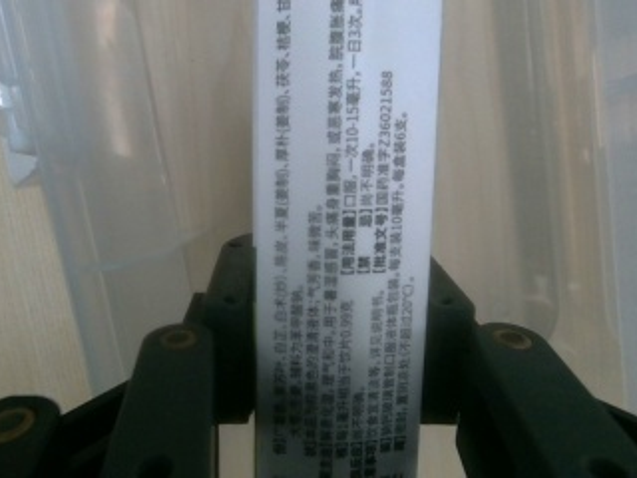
- depth reading for the white printed box (inches): 3
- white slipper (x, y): No white slipper in view
